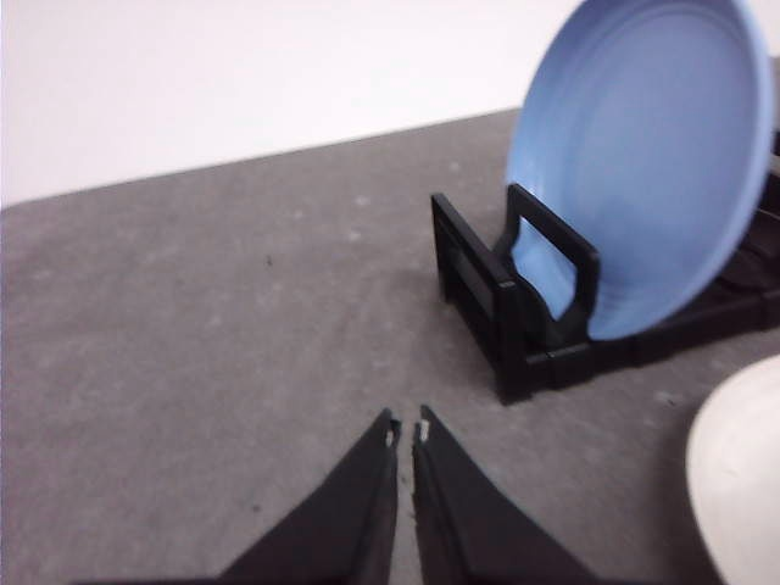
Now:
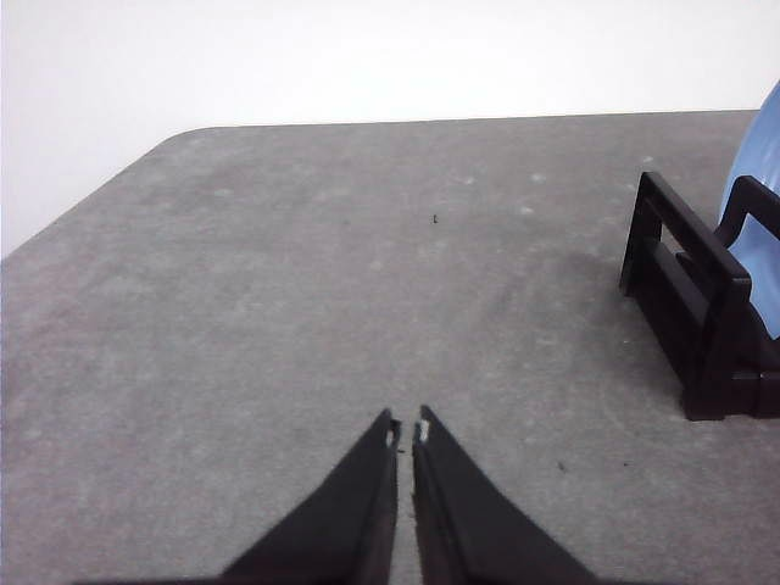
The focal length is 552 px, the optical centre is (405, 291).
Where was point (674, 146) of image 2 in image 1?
[477, 150]
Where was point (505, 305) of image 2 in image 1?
[342, 335]
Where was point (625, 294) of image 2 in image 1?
[445, 301]
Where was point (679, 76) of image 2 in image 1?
[472, 83]
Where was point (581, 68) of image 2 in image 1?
[386, 89]
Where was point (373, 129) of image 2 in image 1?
[198, 176]
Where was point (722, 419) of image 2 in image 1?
[530, 398]
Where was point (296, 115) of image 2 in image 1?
[112, 174]
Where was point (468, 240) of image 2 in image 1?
[303, 277]
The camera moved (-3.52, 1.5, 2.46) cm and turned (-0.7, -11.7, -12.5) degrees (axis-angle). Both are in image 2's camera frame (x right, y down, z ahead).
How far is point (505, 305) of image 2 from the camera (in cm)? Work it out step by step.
In image 1: (342, 335)
Lens distortion: small
Without the rotation = (342, 335) rotated by (0.7, 11.7, 12.5) degrees = (447, 326)
Shift in x = 447 - 505 = -58 px
Pixels from centre = 447 - 405 = 42 px
Depth = (focal length * move right - pixels from centre * move ahead) / shift = (552 * (-3.52) - 42 * 2.46) / (-58) = (-1943.04 - 103.32) / (-58) = -2046.36 / (-58) = 35.3 cm
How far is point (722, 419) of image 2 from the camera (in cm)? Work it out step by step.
In image 1: (530, 398)
Lens distortion: small
Without the rotation = (530, 398) rotated by (0.7, 11.7, 12.5) degrees = (627, 437)
Shift in x = 627 - 722 = -95 px
Pixels from centre = 627 - 405 = 222 px
Depth = (focal length * move right - pixels from centre * move ahead) / shift = (552 * (-3.52) - 222 * 2.46) / (-95) = (-1943.04 - 546.12) / (-95) = -2489.16 / (-95) = 26.2 cm
